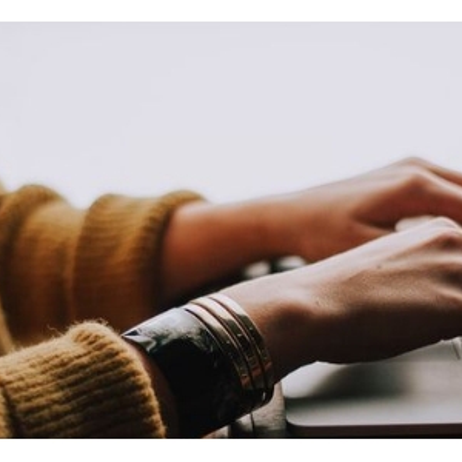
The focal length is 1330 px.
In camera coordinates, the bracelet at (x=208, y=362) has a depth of 654 mm.
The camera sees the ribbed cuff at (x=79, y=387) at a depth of 627 mm.
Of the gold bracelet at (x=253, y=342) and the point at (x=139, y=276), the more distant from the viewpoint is the point at (x=139, y=276).
